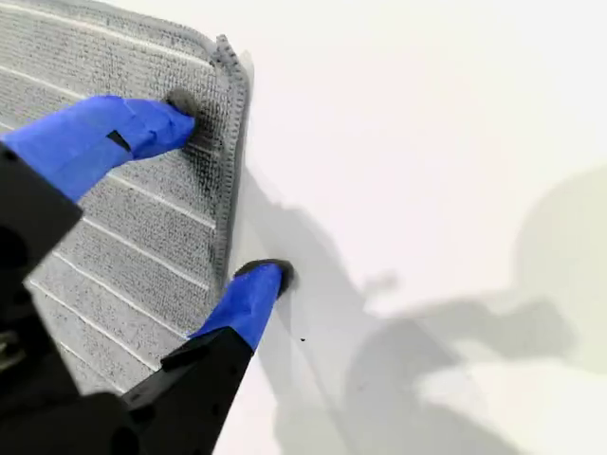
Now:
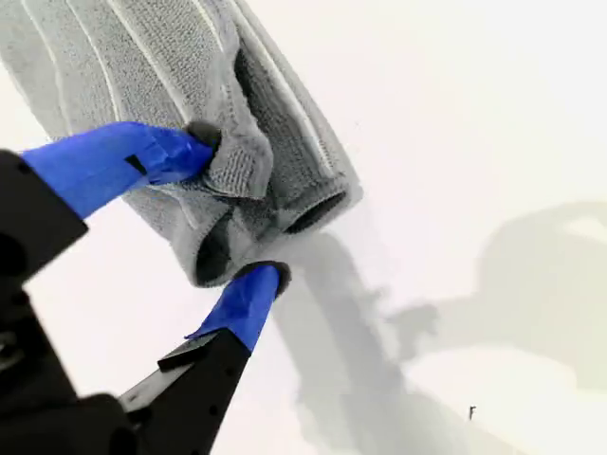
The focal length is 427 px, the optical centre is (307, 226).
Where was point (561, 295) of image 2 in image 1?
out of view
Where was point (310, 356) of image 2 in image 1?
out of view
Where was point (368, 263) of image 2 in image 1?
out of view
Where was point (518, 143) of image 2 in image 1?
out of view
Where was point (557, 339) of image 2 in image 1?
out of view
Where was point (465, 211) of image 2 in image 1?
out of view
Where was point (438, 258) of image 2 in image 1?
out of view
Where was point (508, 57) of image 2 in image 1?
out of view
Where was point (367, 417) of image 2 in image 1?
out of view
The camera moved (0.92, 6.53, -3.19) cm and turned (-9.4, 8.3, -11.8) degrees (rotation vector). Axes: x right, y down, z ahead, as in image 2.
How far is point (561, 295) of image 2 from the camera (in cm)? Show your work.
Same point in image 1: out of view, so can't triangulate
Depth ≈ 13.7 cm
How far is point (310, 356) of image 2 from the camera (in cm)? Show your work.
Same point in image 1: out of view, so can't triangulate
Depth ≈ 18.5 cm
